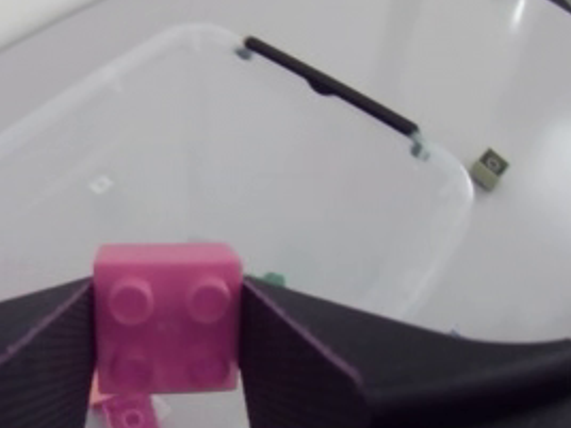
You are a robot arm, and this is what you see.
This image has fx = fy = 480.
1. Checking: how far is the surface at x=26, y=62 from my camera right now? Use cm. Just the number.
48.6
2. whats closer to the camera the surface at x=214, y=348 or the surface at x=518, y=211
surface at x=214, y=348
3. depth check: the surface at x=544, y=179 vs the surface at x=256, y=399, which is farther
surface at x=544, y=179
